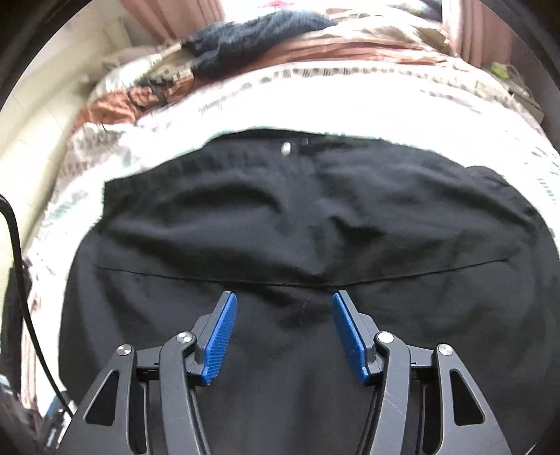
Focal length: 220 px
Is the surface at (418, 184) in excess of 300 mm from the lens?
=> No
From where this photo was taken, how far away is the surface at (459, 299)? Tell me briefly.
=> Maybe 112 mm.
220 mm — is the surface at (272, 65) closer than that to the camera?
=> No
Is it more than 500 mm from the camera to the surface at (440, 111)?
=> No
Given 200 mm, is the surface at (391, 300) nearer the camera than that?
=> Yes
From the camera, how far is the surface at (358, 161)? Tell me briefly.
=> Estimated at 198 mm.
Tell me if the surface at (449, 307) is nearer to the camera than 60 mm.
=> No
